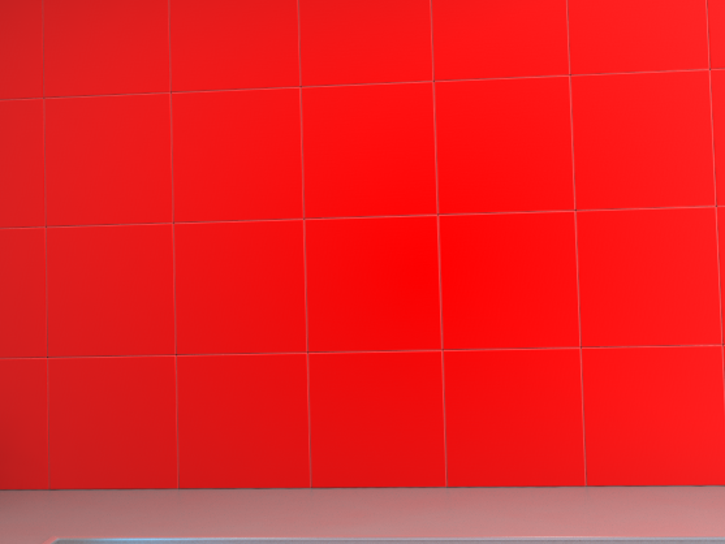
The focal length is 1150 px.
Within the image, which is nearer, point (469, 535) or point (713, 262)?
point (469, 535)

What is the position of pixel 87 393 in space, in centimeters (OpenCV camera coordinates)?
(-104, 46, 437)

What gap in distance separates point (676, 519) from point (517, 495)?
0.61 m

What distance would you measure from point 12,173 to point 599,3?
2.31 m

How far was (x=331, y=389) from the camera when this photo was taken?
4.32m

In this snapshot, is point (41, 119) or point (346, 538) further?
point (41, 119)

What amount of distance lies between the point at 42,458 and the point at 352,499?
121 centimetres

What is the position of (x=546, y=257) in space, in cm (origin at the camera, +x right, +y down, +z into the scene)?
(67, -6, 428)

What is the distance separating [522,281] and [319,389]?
2.78 ft

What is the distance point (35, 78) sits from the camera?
4373 millimetres

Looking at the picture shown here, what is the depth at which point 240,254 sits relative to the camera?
4.33 m

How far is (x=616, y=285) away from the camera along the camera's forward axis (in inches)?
168

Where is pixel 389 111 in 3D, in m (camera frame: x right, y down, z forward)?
(0.10, -0.60, 4.30)

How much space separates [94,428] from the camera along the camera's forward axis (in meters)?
4.36

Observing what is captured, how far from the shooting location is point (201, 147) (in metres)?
4.34

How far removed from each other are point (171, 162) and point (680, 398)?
6.77 ft

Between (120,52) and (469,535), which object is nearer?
(469,535)

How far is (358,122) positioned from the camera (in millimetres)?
4312

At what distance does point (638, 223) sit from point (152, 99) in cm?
187

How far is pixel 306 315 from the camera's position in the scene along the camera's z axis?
14.2 feet

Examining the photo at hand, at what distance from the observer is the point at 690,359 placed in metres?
4.25
